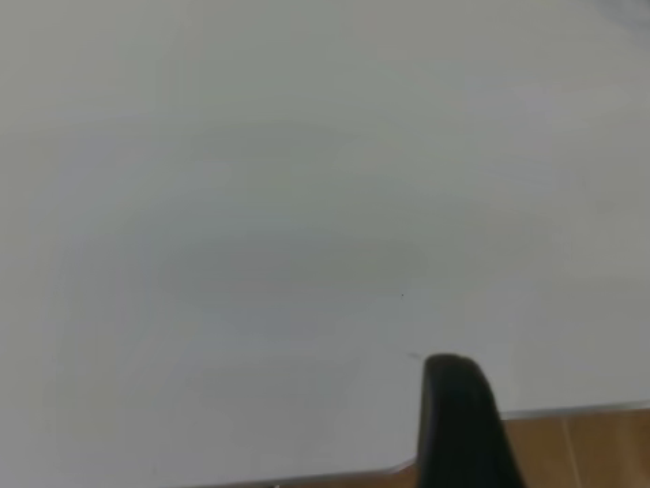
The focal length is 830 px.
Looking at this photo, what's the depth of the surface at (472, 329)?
about 0.45 m
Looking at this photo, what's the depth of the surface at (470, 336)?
about 0.45 m
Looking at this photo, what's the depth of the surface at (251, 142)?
about 0.50 m
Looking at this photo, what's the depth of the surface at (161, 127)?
about 0.50 m
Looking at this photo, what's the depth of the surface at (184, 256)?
about 0.47 m
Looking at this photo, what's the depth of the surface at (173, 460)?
about 0.42 m
